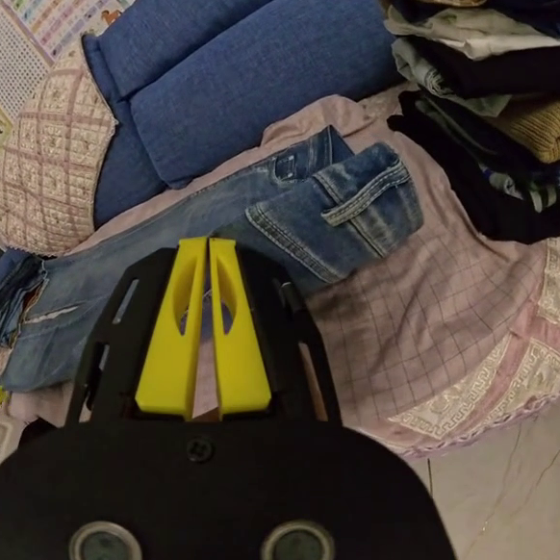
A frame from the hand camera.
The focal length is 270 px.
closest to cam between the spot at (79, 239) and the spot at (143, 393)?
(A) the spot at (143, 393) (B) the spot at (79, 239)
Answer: A
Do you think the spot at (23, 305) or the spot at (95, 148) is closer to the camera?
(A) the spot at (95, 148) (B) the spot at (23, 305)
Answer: A
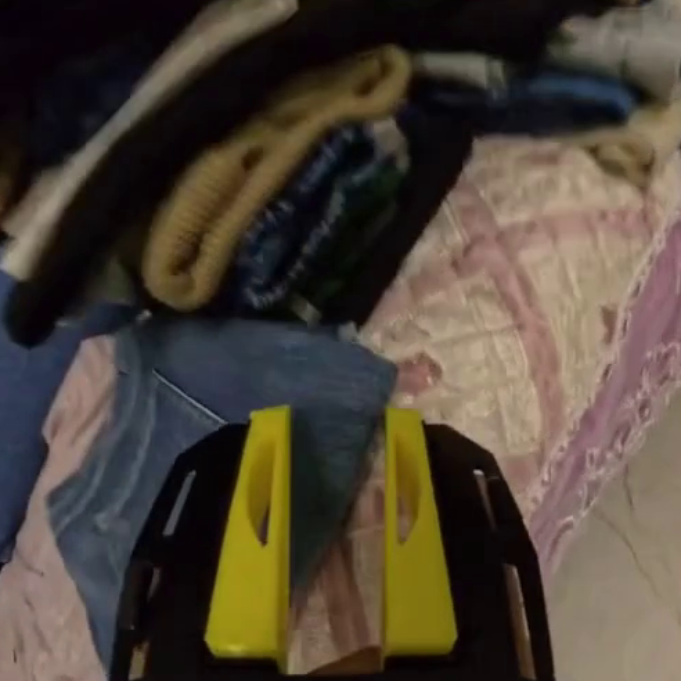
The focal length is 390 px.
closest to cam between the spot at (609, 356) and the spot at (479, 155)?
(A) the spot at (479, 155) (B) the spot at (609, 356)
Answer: B
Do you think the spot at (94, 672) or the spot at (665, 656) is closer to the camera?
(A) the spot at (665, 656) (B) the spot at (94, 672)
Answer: B
